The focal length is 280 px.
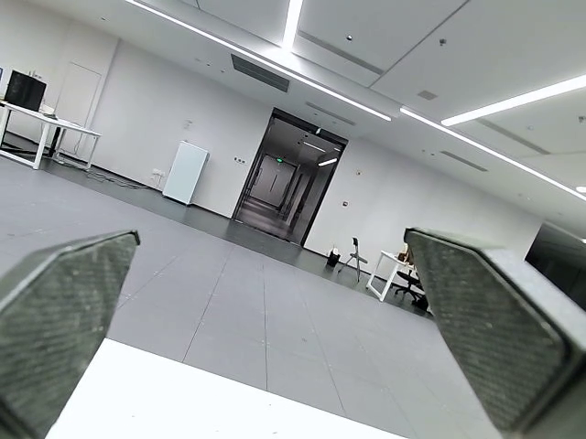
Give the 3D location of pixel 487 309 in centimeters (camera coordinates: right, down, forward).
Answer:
(4.3, 1.7, 6.1)

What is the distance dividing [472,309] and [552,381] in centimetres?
2.0

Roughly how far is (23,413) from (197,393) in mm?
424

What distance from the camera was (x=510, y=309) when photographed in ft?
0.181

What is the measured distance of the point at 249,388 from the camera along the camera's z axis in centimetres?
46.2

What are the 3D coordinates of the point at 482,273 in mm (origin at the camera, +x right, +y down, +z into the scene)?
(43, 10, 62)

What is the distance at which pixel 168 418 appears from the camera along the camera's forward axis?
35.3cm

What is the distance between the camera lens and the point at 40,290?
0.054 m

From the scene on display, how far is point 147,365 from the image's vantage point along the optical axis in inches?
16.58

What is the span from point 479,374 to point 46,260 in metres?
0.099

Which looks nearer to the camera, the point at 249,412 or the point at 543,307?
the point at 543,307

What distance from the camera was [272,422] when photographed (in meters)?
0.413

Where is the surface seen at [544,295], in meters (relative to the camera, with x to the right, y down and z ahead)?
(0.048, 0.013, 0.053)

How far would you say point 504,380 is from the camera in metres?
0.057

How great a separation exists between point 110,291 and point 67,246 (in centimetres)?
2.1

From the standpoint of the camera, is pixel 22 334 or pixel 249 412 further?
pixel 249 412

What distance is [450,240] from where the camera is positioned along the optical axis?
73 millimetres

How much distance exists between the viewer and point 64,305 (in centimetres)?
6.0

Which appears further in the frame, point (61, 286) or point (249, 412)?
point (249, 412)

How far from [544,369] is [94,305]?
98 millimetres
